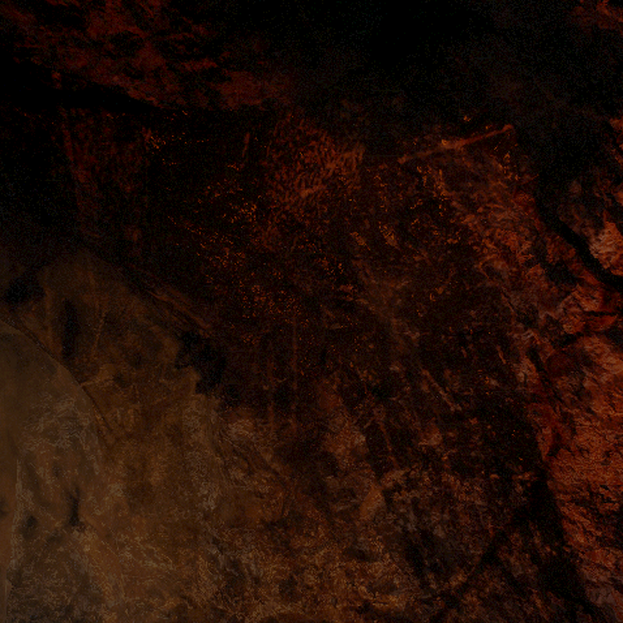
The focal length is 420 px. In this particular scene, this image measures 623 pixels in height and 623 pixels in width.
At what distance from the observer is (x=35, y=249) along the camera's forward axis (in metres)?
2.32

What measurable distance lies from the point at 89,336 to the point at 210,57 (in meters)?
1.70

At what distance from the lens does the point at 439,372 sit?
183cm

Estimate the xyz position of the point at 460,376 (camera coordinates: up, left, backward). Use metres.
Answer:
(-0.29, -0.65, -1.77)

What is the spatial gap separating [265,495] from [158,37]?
1920 mm

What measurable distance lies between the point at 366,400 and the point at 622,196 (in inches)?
50.4

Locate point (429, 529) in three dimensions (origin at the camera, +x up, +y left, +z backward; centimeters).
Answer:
(-97, -52, -175)

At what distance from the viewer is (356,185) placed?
1936mm

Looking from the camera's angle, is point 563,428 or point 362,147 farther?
point 362,147

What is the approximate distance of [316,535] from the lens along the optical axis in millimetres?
1945

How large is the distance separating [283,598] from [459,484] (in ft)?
3.39

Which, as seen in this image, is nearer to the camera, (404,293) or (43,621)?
(404,293)

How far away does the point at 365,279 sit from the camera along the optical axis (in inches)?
79.8

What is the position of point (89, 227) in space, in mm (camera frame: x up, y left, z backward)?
(352, 948, -1867)

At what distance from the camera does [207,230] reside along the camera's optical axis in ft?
6.29

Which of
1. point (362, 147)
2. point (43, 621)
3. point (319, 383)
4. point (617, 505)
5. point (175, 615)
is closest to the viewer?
point (617, 505)

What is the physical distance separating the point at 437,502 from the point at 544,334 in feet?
2.78

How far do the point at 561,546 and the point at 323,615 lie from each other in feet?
3.70

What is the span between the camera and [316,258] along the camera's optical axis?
6.71 ft

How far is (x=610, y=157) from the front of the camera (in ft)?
4.68

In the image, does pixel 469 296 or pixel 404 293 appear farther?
pixel 404 293

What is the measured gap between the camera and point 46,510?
11.5 feet

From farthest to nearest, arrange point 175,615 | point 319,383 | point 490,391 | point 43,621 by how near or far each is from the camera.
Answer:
point 43,621
point 175,615
point 319,383
point 490,391
